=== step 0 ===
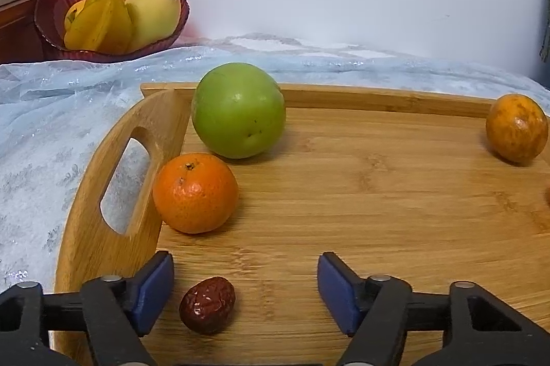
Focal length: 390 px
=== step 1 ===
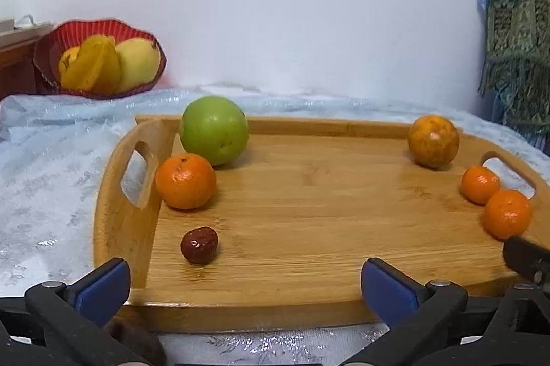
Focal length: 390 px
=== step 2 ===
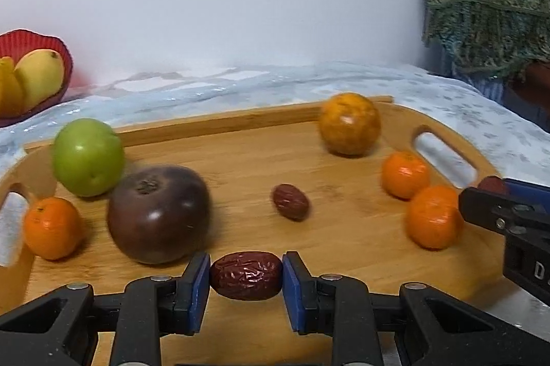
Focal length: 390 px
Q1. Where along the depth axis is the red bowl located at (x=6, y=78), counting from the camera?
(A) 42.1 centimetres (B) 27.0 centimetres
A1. (A) 42.1 centimetres

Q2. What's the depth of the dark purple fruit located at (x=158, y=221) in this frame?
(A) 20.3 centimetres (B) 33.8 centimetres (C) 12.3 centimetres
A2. (A) 20.3 centimetres

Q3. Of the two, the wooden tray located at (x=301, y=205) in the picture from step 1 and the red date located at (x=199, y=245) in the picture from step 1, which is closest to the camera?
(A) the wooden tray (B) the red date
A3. (B) the red date

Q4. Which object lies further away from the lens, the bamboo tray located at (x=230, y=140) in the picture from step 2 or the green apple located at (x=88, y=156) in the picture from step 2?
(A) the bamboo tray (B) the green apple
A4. (A) the bamboo tray

